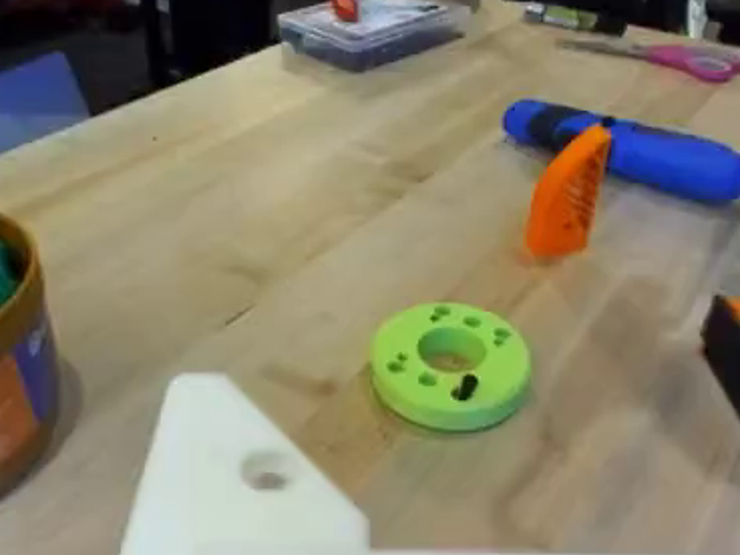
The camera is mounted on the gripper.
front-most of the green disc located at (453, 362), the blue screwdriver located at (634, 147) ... the green disc
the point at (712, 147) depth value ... 567 mm
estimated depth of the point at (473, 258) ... 515 mm
